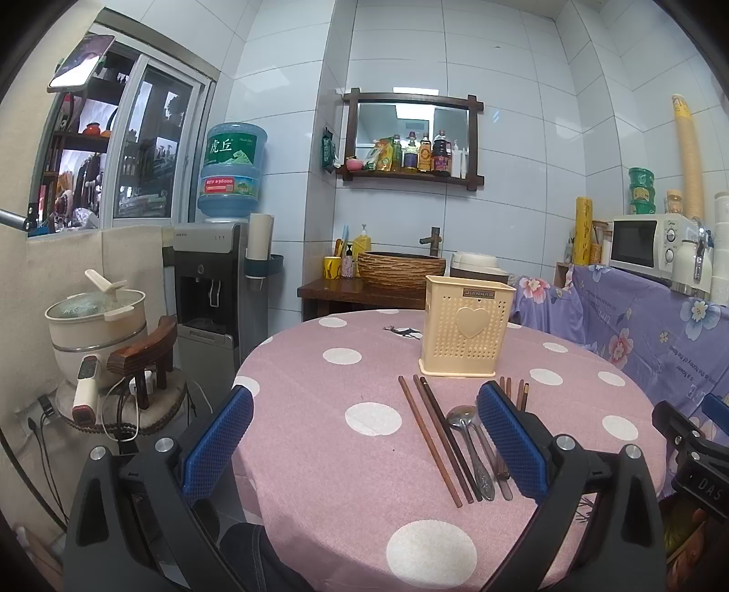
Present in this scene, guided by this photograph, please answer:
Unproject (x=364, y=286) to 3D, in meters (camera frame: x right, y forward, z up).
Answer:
(-0.005, 1.188, 0.080)

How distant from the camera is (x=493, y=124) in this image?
3.946 feet

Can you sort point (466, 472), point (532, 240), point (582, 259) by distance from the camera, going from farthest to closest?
point (532, 240) → point (582, 259) → point (466, 472)

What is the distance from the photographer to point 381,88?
1.254 meters

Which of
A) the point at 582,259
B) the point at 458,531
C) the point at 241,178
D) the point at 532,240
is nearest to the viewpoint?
the point at 458,531

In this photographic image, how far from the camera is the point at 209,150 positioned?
0.839 metres

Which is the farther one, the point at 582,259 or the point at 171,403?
the point at 582,259

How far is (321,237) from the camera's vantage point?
1.330 meters

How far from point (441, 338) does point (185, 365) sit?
1.105 meters

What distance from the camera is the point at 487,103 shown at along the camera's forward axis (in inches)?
46.13

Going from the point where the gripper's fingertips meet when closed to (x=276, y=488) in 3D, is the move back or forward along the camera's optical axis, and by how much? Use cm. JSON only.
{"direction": "forward", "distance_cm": 7.0}

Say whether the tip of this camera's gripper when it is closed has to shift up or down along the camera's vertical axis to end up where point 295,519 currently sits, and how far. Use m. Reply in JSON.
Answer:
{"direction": "down", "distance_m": 0.136}

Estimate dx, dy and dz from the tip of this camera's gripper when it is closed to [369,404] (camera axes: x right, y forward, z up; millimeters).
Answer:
(5, 221, -95)

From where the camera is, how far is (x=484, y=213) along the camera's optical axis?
1.341 meters

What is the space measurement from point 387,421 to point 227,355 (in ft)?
2.789

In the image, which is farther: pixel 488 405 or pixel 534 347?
pixel 534 347

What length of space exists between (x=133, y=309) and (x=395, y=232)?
1.258m

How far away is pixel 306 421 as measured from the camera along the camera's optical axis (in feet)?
1.011

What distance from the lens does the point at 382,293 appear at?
1092 millimetres

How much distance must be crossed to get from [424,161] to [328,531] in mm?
1450

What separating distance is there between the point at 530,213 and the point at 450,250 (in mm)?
524

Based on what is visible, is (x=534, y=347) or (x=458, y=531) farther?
(x=534, y=347)

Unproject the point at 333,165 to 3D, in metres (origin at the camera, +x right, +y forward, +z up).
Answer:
(-0.148, 1.168, 0.644)

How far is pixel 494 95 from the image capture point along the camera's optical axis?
1148mm

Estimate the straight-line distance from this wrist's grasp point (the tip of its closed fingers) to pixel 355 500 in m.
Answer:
0.149

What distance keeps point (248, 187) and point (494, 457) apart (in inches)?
43.31

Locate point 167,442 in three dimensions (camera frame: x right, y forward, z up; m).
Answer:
(-0.059, 0.061, -0.041)
